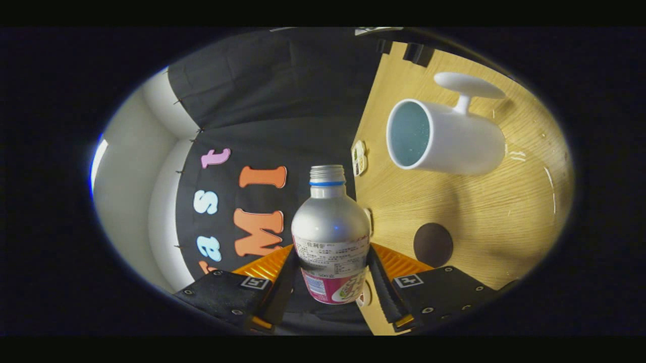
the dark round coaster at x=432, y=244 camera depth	199mm.
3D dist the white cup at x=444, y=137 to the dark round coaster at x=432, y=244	201mm.
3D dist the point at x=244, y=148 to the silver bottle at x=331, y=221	999mm.
